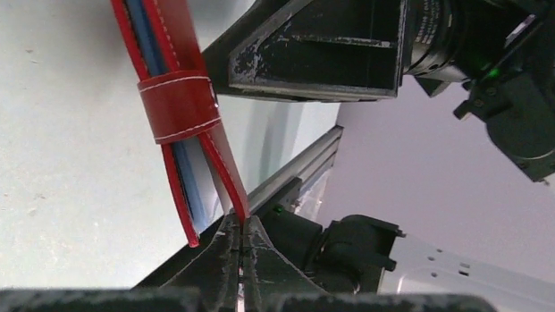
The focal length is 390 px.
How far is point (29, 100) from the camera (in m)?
0.147
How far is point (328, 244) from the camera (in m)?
0.401
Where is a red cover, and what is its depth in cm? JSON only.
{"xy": [179, 99], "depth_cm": 12.4}
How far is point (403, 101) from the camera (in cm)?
62.9
